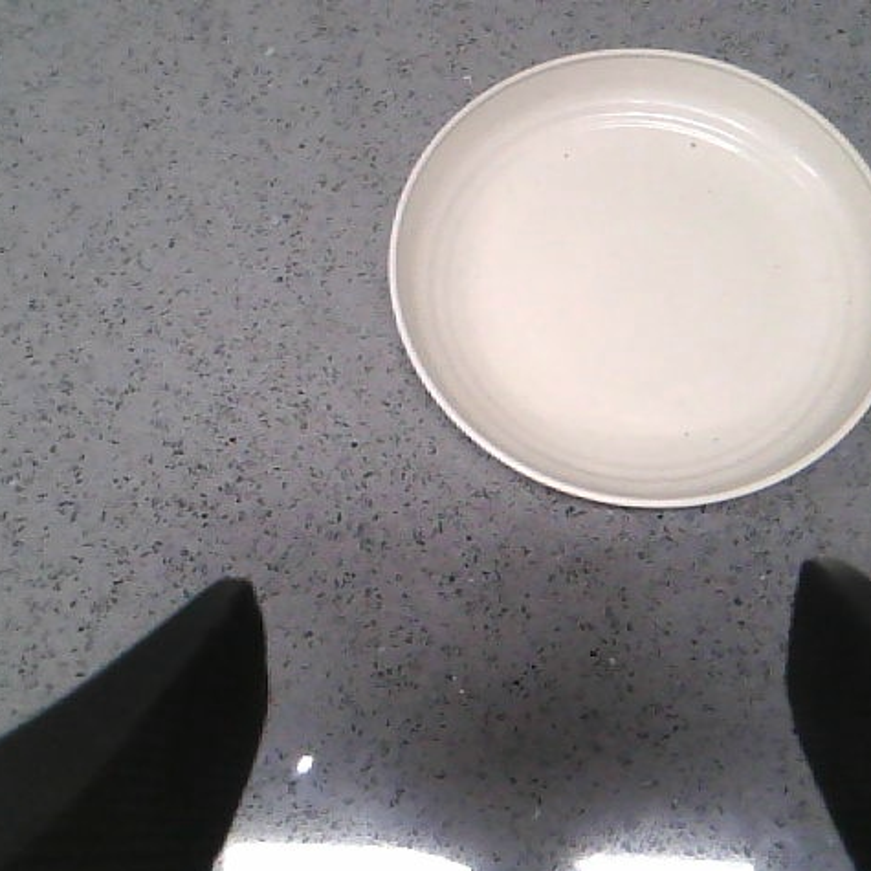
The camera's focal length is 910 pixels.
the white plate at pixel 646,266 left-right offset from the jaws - right by 2.1 inches
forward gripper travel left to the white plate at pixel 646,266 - 10.2 inches
